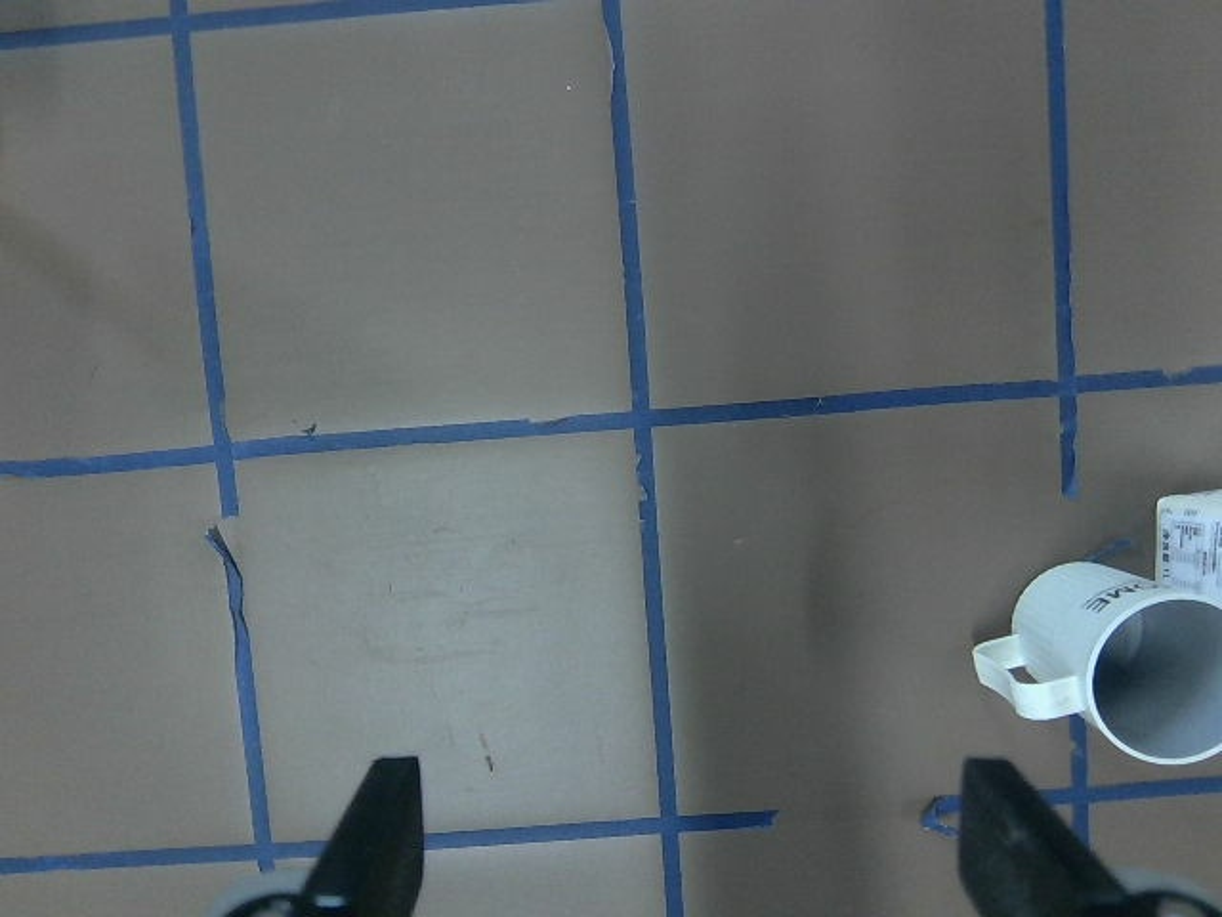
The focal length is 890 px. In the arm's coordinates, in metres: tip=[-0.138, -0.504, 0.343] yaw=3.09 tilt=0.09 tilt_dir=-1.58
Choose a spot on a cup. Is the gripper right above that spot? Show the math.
Cup: pixel (1152, 658)
Spot straight below the gripper: (645, 547)
Error right in the image ≈ 0.280 m
Error up in the image ≈ -0.065 m
Image right, in the arm's axes = (cos(yaw), sin(yaw)) = (cos(3.09), sin(3.09)) = (-0.999, 0.052)
Image up, in the arm's axes = (-sin(yaw), cos(yaw)) = (-0.052, -0.999)
Move = error right × image right + error up × image up = 0.280 × (-0.999, 0.052) + (-0.065) × (-0.052, -0.999) = (-0.276, 0.079) m
Target = tip + move = (-0.138, -0.504) + (-0.276, 0.079) = (-0.414, -0.425) m
Distance to move = √((-0.276)² + 0.079²) = 0.287 m
Lined up (within 0.02 m)? 0.287 ≥ 0.02, so no
